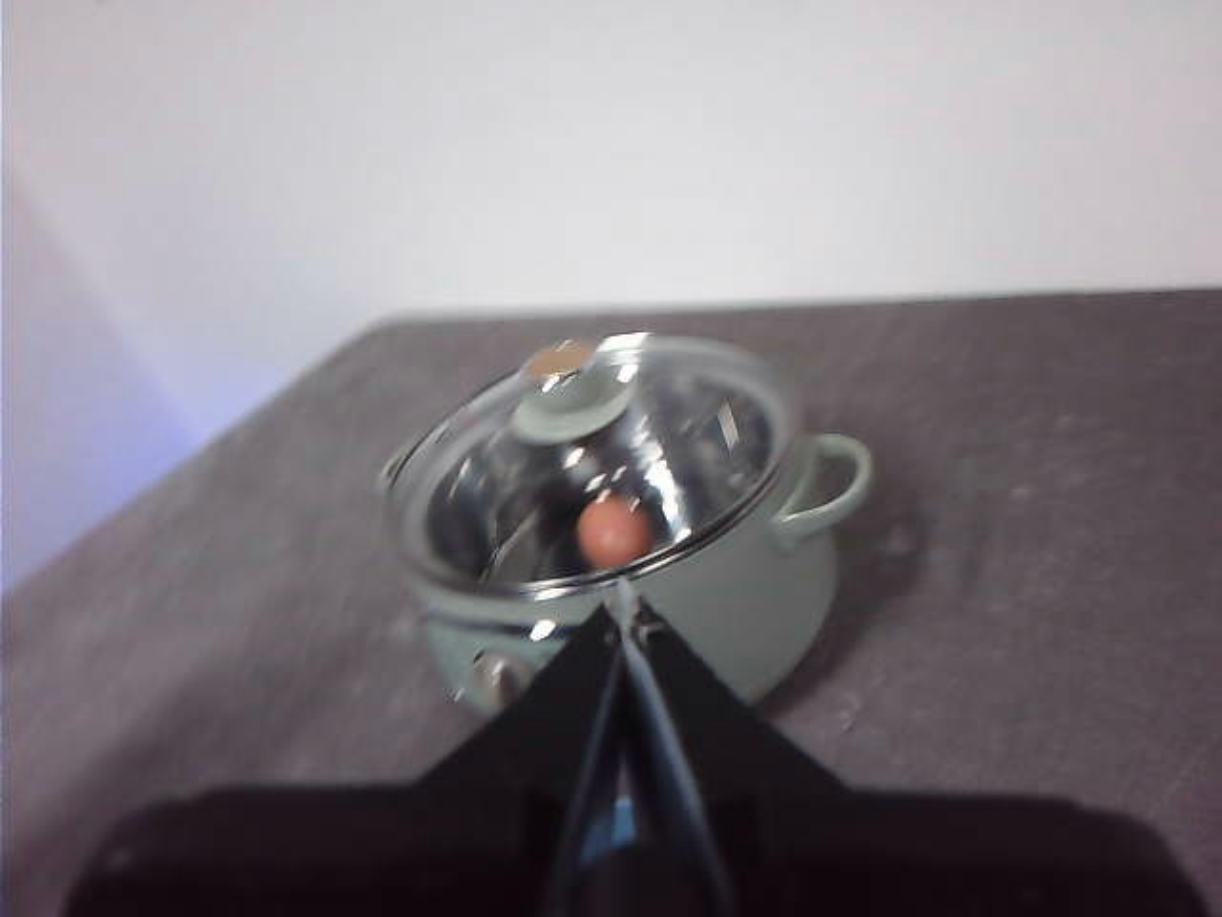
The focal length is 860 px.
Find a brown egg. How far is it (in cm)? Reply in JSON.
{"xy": [613, 532], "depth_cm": 49.8}
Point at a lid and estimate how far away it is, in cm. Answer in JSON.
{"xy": [592, 459], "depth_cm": 56.2}
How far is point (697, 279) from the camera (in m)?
0.908
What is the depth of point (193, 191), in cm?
120.9
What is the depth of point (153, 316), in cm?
147.1
